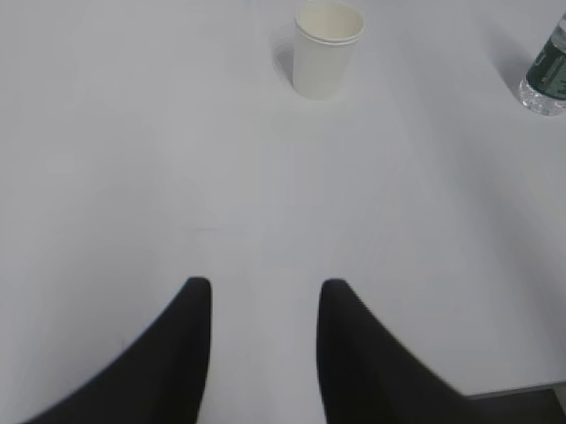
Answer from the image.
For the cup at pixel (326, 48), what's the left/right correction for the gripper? 58 millimeters right
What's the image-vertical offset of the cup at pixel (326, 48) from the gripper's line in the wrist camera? 19 millimeters up
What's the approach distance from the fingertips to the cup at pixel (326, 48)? around 370 millimeters
